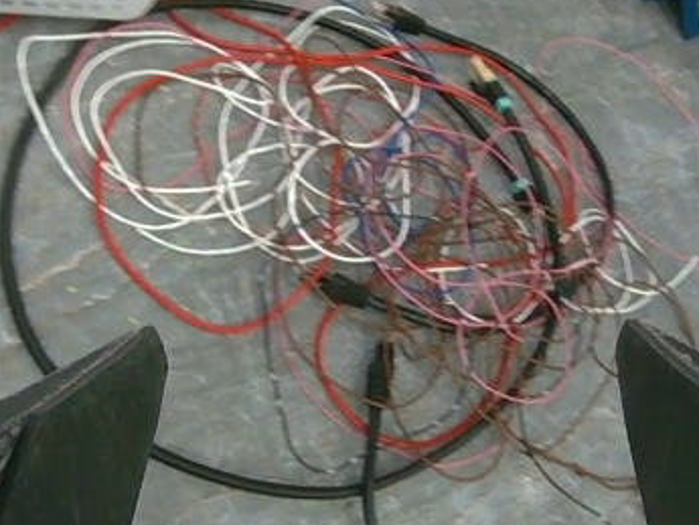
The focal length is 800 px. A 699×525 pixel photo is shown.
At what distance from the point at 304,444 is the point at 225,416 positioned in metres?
0.041

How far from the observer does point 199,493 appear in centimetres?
36.8

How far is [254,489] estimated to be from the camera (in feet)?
1.222

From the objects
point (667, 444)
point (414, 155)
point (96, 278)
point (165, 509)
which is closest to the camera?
point (667, 444)

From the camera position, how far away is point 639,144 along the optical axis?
55.1cm

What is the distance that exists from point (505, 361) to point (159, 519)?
0.199 meters

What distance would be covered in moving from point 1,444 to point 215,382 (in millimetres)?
300

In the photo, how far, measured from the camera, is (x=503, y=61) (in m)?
0.528

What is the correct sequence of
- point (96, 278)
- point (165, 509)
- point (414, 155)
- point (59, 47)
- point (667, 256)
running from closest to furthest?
1. point (165, 509)
2. point (96, 278)
3. point (59, 47)
4. point (414, 155)
5. point (667, 256)

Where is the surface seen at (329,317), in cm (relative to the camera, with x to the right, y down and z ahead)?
(-1.0, 2.8, 41.8)

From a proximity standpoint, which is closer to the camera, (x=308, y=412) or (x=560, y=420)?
(x=308, y=412)

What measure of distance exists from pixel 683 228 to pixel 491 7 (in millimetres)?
205

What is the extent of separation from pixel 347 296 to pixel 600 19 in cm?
32.5

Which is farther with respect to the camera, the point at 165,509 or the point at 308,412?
the point at 308,412

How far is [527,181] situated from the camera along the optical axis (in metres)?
0.490

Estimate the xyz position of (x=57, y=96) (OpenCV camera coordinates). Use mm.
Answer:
(-150, -86, 415)

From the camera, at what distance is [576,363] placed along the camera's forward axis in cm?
46.0

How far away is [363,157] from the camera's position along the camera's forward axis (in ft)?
1.498

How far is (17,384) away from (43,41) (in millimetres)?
181

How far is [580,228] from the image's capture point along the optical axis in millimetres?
498

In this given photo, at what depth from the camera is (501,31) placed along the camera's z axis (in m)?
0.545

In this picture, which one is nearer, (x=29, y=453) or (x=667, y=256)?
(x=29, y=453)

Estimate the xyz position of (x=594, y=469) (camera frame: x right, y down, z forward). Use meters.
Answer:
(0.139, 0.117, 0.441)
